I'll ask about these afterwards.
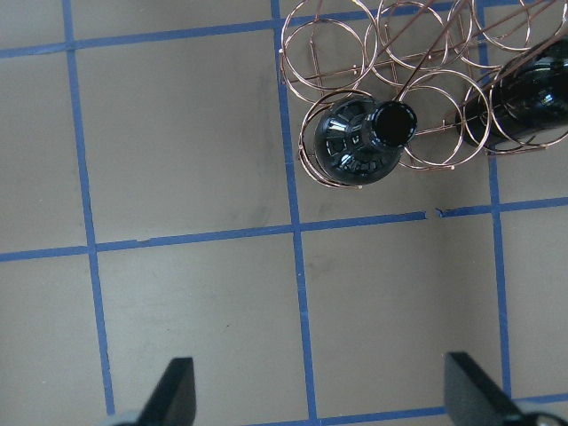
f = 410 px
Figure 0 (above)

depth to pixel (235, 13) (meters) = 0.477
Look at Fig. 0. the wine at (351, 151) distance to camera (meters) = 0.298
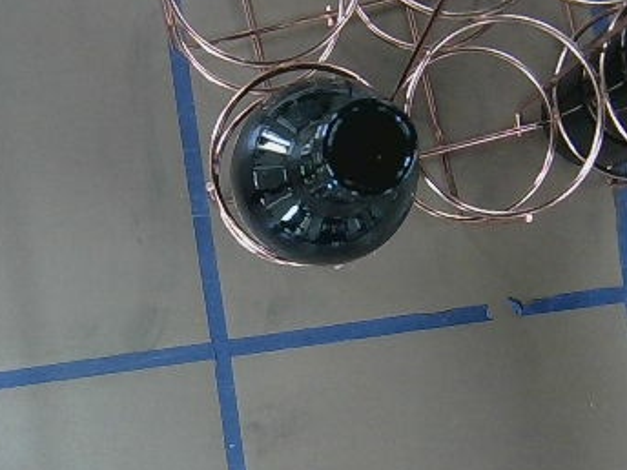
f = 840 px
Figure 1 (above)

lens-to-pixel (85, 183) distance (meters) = 0.473
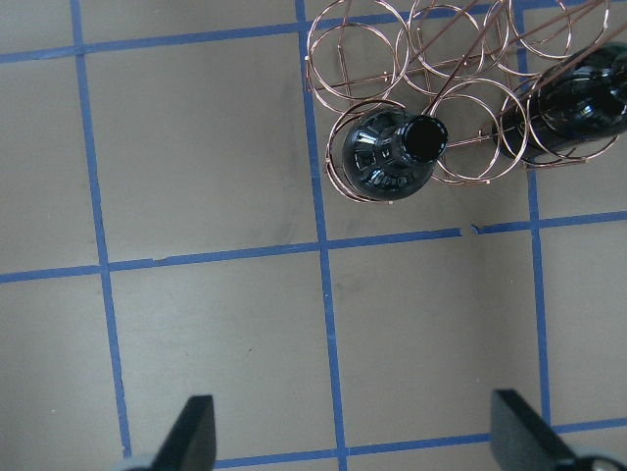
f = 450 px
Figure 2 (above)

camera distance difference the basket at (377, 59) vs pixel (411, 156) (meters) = 0.245
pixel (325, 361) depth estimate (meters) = 0.516
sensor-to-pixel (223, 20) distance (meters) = 0.490
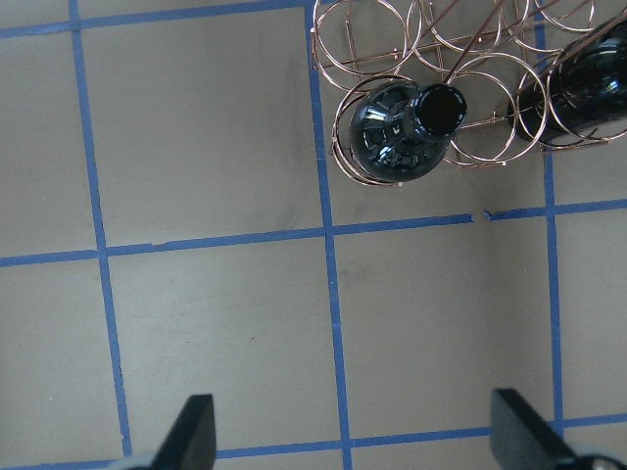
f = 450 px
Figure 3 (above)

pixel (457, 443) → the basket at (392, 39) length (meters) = 0.447
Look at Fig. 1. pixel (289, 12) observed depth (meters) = 0.484
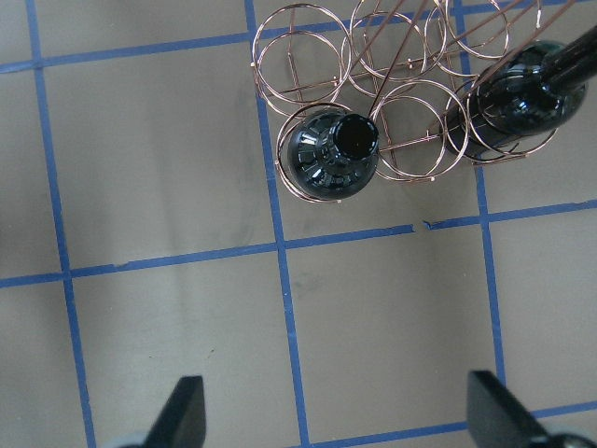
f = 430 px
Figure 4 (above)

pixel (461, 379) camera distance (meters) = 0.508
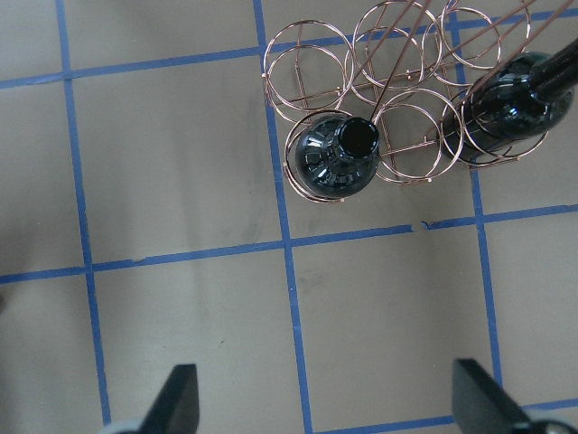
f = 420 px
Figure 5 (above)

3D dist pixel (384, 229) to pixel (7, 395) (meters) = 0.510
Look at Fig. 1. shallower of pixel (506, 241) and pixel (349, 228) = pixel (349, 228)
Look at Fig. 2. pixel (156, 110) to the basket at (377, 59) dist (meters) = 0.249
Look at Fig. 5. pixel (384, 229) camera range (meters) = 0.513
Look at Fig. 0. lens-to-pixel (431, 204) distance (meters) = 0.488
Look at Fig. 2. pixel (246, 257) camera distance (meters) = 0.507
